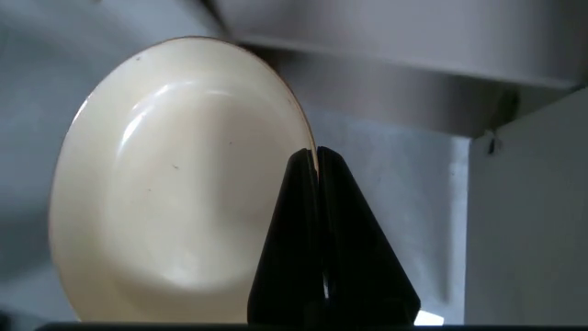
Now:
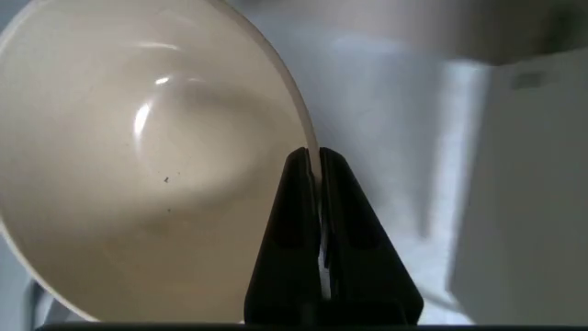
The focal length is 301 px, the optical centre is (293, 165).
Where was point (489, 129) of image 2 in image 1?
[476, 189]
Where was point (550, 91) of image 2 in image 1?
[504, 155]
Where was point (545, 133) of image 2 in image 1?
[503, 188]
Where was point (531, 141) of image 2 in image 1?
[497, 195]
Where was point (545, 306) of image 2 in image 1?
out of view
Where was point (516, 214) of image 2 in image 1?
[492, 259]
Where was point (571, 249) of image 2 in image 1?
[519, 281]
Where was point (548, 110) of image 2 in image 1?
[504, 170]
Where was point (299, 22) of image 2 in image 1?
[325, 106]
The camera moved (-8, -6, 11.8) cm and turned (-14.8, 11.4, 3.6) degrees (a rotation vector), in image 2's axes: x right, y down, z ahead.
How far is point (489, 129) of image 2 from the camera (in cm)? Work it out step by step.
In image 1: (476, 189)
Lens distortion: small
Without the rotation = (476, 189) rotated by (14.8, -11.4, -3.6) degrees = (403, 103)
Parallax in x = 403 − 489 = -86 px
Pixels from centre = 403 − 293 = 110 px
Depth = (focal length × move right − pixels from centre × move ahead) ÷ parallax = (301 × (-8) − 110 × 11.8) ÷ (-86) = (-2408 − 1298) ÷ (-86) = -3706 ÷ (-86) = 43.1 cm
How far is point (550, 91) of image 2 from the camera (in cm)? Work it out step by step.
In image 1: (504, 155)
Lens distortion: small
Without the rotation = (504, 155) rotated by (14.8, -11.4, -3.6) degrees = (428, 69)
Parallax in x = 428 − 550 = -122 px
Pixels from centre = 428 − 293 = 135 px
Depth = (focal length × move right − pixels from centre × move ahead) ÷ parallax = (301 × (-8) − 135 × 11.8) ÷ (-122) = (-2408 − 1593) ÷ (-122) = -4001 ÷ (-122) = 32.8 cm
